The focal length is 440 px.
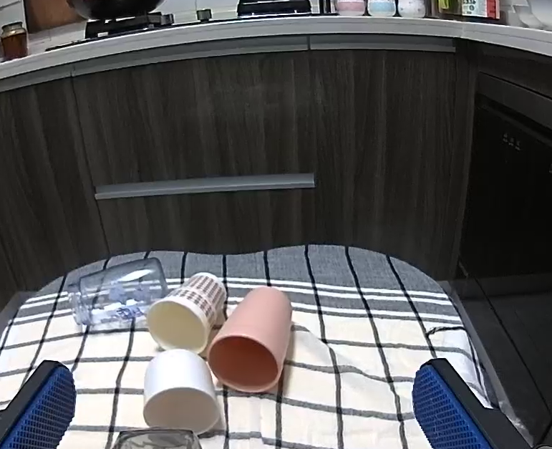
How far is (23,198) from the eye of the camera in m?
1.156

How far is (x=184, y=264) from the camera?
2.172ft

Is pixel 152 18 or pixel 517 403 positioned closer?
pixel 517 403

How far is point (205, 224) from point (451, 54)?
2.577 ft

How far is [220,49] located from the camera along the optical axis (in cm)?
98.1

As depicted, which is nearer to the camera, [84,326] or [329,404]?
[329,404]

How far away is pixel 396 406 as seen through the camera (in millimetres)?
397

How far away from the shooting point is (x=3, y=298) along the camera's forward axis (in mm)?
1227

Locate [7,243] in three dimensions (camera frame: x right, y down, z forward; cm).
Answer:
(-85.8, 5.3, 122.6)

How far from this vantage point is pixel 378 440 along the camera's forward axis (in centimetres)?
36.2

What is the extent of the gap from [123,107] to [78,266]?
1.738 ft

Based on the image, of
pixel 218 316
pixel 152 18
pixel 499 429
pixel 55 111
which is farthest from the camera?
pixel 152 18

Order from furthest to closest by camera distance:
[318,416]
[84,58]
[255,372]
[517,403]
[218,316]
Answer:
[84,58] → [517,403] → [218,316] → [255,372] → [318,416]

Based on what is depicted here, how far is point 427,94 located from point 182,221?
728 millimetres

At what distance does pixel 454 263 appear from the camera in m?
1.221

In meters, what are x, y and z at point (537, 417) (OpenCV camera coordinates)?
(0.521, 0.366, 0.693)

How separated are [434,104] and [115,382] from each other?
95.1cm

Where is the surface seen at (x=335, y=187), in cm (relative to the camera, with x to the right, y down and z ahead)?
(15.5, -9.5, 113.8)

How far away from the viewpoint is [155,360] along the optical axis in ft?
1.295

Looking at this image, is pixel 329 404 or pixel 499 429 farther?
pixel 329 404

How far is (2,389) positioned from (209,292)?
28.0cm

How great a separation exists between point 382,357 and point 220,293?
0.207 meters

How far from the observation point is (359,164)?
1.109 meters
